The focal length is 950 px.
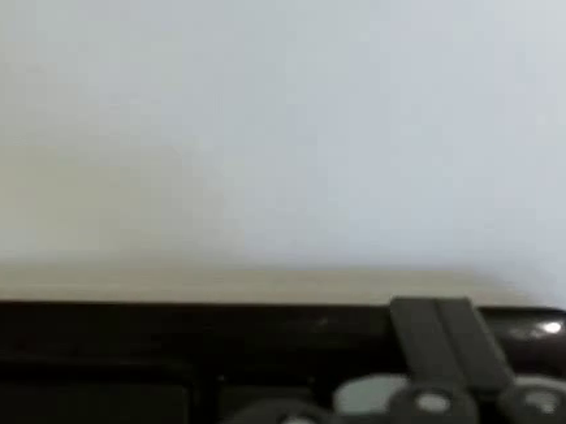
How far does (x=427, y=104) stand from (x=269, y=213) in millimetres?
40

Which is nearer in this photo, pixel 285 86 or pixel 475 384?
pixel 475 384

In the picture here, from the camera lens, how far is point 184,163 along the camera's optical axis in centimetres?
20.2

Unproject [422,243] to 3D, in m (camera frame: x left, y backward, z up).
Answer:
(-0.029, -0.202, -0.007)

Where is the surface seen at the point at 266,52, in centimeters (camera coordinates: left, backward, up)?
(0.4, -20.4, 3.4)

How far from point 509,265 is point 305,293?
0.142 feet

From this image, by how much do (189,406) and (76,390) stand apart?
0.02m

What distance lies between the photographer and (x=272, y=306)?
0.19 meters

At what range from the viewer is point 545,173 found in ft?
0.67

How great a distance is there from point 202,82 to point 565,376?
95 mm

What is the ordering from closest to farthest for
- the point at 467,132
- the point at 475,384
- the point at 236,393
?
the point at 475,384
the point at 236,393
the point at 467,132

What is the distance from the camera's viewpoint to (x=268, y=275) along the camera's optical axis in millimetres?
201

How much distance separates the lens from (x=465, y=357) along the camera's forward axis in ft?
0.47

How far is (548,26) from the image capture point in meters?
0.21

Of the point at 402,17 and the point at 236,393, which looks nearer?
the point at 236,393

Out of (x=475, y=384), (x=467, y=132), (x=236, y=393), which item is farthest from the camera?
(x=467, y=132)

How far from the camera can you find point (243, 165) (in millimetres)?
202

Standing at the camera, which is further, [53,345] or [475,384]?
[53,345]

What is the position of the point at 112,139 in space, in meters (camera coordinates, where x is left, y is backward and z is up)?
(0.036, -0.202, 0.015)

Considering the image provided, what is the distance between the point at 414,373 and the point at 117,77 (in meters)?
0.10

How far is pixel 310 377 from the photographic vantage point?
186 mm

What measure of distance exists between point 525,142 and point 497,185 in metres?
0.01

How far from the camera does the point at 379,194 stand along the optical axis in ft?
0.67
